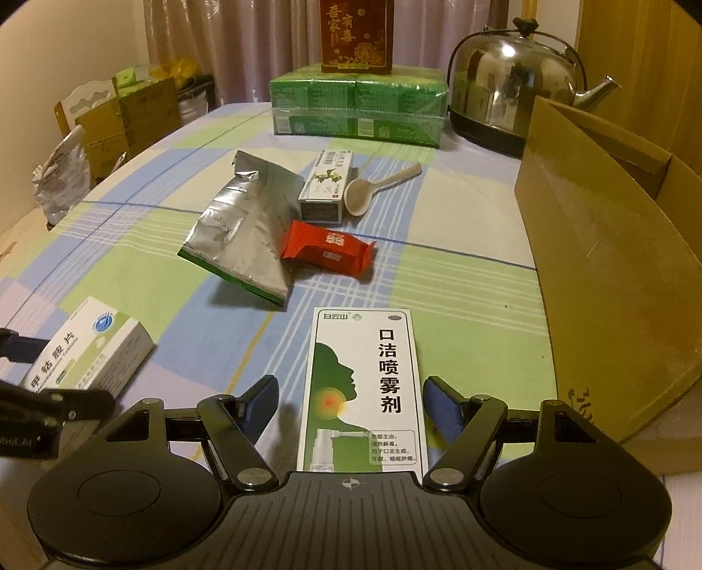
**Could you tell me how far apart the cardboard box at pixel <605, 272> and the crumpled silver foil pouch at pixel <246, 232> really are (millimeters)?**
233 millimeters.

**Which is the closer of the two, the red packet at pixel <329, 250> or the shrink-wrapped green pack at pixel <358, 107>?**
The red packet.

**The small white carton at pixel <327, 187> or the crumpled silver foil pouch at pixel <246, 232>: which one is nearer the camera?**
The crumpled silver foil pouch.

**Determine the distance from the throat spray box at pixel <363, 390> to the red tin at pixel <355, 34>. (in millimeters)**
499 millimeters.

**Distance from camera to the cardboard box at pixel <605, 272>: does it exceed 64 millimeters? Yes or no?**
Yes.

